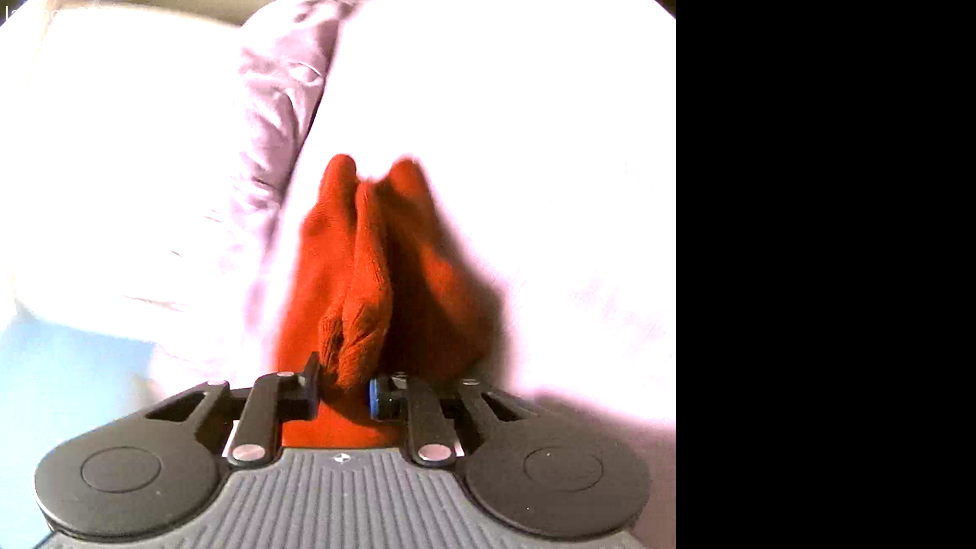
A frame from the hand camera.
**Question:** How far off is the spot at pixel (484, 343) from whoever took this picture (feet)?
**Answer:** 0.5 ft

